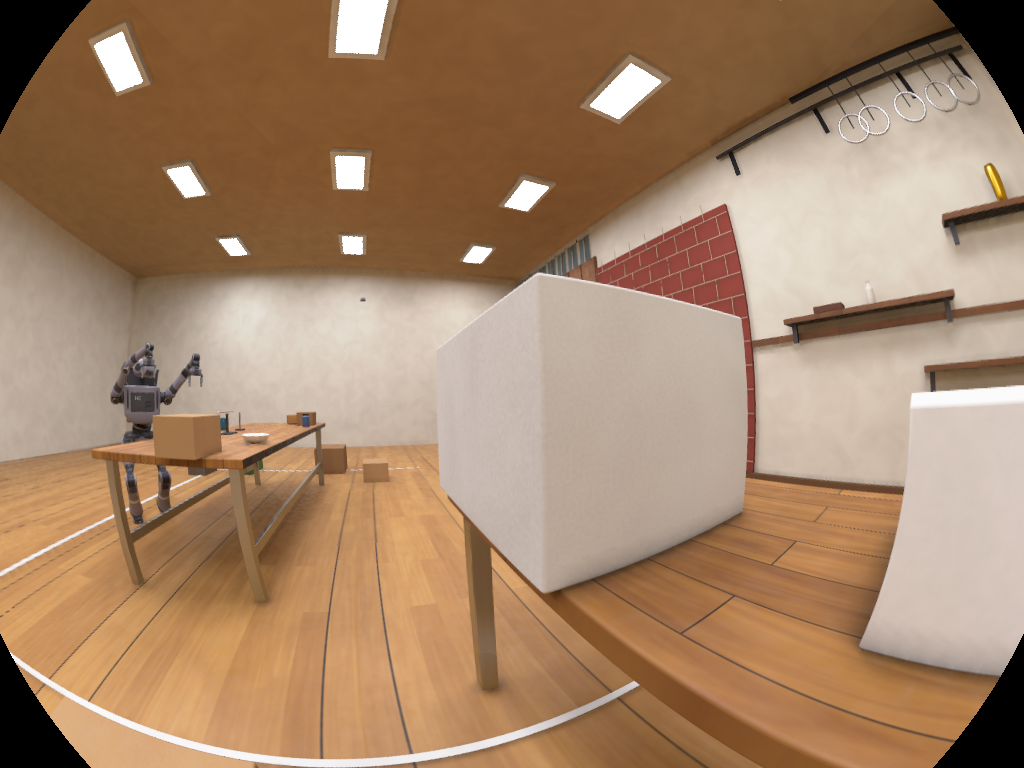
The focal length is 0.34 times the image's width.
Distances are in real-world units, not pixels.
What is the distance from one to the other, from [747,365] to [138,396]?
561.9cm

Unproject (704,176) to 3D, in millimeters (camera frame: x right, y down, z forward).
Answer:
(2466, -2659, 3357)

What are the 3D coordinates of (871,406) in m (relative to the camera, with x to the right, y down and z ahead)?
(3.139, 0.196, 1.809)

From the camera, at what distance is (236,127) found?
7.298 ft

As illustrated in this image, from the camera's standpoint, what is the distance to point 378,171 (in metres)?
3.827

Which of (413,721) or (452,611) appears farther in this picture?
(452,611)

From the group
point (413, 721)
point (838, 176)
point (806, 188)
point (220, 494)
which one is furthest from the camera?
point (220, 494)

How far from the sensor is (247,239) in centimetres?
481.8

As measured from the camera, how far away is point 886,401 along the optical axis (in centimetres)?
166.5

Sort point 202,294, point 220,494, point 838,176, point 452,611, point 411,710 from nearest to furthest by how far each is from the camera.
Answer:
1. point 411,710
2. point 452,611
3. point 838,176
4. point 220,494
5. point 202,294

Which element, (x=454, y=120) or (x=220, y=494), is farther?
(x=454, y=120)

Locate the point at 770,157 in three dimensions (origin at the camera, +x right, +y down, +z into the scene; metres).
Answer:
(2.860, -2.506, 2.438)

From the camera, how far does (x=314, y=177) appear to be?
11.954 feet

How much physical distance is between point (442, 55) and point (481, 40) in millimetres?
395

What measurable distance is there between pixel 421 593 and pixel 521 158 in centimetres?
468.5

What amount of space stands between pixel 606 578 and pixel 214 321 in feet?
29.346

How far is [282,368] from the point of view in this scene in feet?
21.074

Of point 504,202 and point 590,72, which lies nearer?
point 590,72

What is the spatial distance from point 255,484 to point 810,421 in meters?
6.011

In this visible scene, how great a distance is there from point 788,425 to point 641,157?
12.166ft

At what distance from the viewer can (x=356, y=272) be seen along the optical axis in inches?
282.35

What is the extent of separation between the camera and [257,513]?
7.514ft

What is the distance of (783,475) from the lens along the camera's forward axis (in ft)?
8.722
